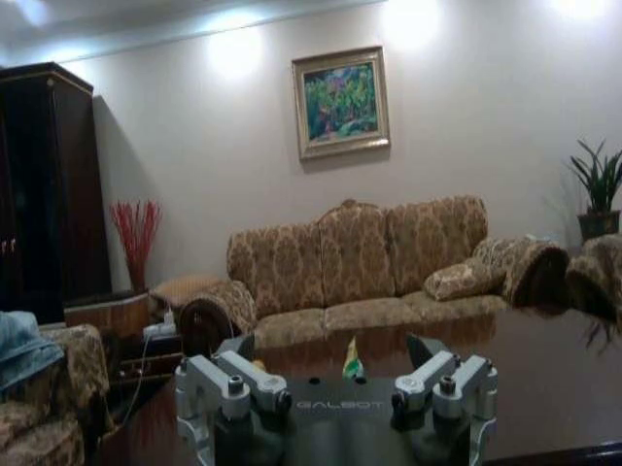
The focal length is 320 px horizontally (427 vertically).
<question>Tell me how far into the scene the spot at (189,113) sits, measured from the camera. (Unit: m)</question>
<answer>2.71 meters</answer>
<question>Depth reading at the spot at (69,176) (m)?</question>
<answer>2.40 meters</answer>
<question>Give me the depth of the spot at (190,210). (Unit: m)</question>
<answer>2.71 meters</answer>
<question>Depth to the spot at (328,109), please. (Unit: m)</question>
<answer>2.70 meters</answer>
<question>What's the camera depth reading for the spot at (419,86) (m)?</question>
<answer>2.64 meters</answer>
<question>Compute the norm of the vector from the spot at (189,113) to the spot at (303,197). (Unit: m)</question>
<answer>1.13 meters</answer>
